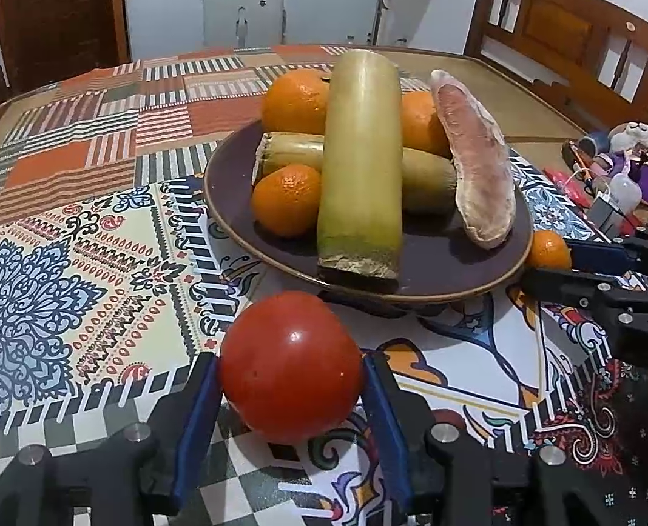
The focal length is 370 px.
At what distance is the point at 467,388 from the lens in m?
0.147

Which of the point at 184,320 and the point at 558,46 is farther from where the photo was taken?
the point at 558,46

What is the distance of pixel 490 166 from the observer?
0.619 feet

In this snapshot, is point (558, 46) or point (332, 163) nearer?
point (332, 163)

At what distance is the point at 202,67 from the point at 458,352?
1.053 meters

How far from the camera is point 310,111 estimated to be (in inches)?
8.04

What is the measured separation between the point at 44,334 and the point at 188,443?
0.410 feet

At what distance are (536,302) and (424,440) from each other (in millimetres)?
151

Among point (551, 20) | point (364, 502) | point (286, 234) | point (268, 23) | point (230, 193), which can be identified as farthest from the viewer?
point (268, 23)

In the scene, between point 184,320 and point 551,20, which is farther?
point 551,20

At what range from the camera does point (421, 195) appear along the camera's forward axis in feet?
0.628

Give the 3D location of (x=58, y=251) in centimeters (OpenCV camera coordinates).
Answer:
(-15.7, -0.8, 18.1)

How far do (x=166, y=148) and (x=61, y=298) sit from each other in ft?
1.703

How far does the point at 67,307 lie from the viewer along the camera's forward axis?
0.155 meters

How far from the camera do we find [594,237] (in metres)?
0.242

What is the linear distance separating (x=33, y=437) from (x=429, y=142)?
0.256 metres

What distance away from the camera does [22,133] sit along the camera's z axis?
2.092 ft

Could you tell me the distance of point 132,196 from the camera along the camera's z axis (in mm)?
220

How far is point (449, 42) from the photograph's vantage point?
5.185 ft

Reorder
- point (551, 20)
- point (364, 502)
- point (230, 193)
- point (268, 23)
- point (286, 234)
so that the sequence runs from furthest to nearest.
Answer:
point (268, 23)
point (551, 20)
point (230, 193)
point (286, 234)
point (364, 502)

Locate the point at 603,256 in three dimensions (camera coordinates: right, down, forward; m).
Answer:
(0.166, -0.004, 0.175)

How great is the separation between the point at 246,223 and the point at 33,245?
14.3cm

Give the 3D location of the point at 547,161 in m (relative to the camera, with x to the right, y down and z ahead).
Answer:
(0.555, -0.248, 0.777)
